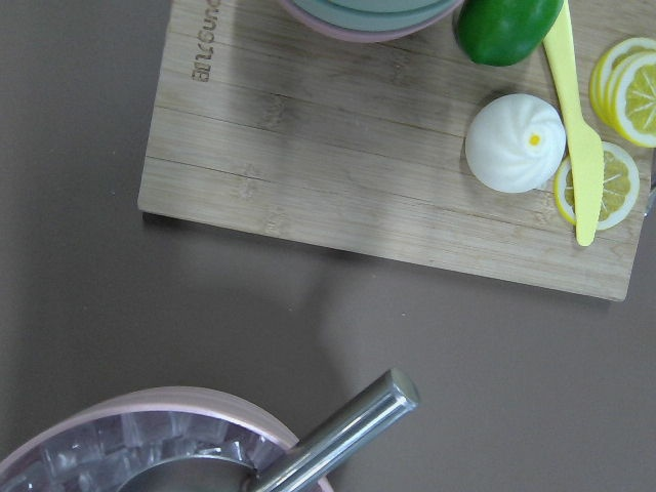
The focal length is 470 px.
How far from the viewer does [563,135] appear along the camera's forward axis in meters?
0.284

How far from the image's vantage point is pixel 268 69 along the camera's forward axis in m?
0.289

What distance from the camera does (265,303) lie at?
1.045ft

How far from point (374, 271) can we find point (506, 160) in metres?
0.109

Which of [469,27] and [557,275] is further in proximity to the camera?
[557,275]

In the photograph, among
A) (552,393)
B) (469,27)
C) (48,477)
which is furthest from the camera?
(552,393)

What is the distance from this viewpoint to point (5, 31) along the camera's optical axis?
0.947 feet

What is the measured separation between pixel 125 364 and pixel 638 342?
1.186ft

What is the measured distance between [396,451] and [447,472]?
0.042 meters

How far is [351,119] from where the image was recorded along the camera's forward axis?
11.69 inches

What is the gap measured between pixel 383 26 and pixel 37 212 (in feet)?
0.785

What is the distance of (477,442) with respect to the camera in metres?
0.341

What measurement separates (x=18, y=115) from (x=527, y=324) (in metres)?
0.363

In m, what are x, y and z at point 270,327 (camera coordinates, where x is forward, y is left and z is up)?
(0.320, 0.040, -0.056)

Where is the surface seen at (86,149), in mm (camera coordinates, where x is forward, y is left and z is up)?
(299, 153, 60)

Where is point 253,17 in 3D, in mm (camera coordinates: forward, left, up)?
(285, 46, 137)

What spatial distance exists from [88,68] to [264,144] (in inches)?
4.72

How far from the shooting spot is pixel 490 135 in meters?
0.282

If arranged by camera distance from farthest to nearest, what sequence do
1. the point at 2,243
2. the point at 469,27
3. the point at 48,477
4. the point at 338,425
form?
1. the point at 2,243
2. the point at 469,27
3. the point at 48,477
4. the point at 338,425

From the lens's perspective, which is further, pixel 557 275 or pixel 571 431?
pixel 571 431

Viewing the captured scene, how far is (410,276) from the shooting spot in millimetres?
325

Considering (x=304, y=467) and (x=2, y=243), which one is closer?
(x=304, y=467)

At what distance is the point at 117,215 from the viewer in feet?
1.000
